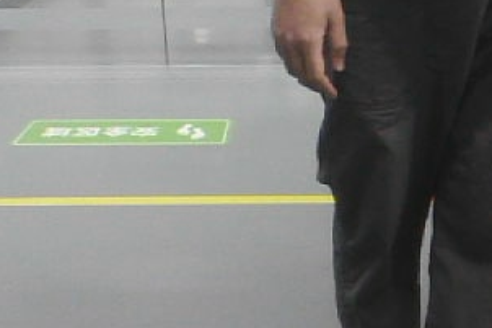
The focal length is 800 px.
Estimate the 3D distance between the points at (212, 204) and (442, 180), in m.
1.38
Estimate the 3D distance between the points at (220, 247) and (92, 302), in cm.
37.3
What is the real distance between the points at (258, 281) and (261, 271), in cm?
4.3
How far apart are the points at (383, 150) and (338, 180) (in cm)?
9.6
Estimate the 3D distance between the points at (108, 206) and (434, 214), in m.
1.46
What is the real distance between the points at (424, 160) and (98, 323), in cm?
98.1
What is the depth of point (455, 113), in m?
0.99
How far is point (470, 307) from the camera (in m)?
1.07
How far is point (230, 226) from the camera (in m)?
2.19
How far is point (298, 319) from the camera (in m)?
1.80
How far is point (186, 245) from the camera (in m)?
2.10
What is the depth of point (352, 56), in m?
0.94
